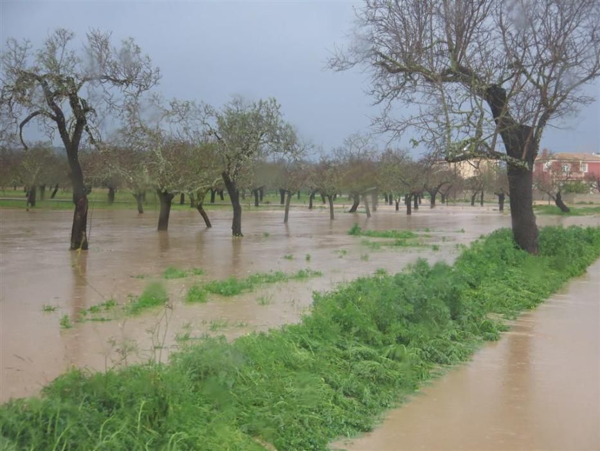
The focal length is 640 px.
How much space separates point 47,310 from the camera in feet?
34.2

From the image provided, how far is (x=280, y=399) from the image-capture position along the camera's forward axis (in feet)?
19.4

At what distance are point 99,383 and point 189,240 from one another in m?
21.2

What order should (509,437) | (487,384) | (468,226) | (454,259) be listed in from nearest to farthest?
(509,437)
(487,384)
(454,259)
(468,226)

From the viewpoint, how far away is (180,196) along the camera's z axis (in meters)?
38.5

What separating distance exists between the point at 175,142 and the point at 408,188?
109ft

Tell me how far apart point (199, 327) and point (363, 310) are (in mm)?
2288

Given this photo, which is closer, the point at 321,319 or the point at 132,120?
the point at 321,319

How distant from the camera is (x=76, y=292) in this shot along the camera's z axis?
1254cm

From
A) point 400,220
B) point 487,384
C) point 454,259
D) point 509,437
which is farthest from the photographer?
point 400,220

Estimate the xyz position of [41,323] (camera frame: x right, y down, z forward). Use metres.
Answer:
(-3.80, 1.44, 9.38)

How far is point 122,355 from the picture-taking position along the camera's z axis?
19.6ft

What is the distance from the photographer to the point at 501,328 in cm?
988

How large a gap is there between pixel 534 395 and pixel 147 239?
21541 millimetres

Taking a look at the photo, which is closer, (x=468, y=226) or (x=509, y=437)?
(x=509, y=437)

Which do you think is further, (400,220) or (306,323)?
(400,220)

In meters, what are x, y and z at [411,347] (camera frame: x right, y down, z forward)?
(1.42, 1.55, 8.10)

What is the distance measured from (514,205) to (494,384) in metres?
10.7

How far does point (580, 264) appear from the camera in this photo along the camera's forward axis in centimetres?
1639

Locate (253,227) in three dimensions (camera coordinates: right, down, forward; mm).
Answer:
(-2604, 127, 35875)

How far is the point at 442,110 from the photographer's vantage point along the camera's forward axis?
49.3 feet

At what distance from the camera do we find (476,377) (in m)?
7.51

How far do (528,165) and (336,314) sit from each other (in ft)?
34.5
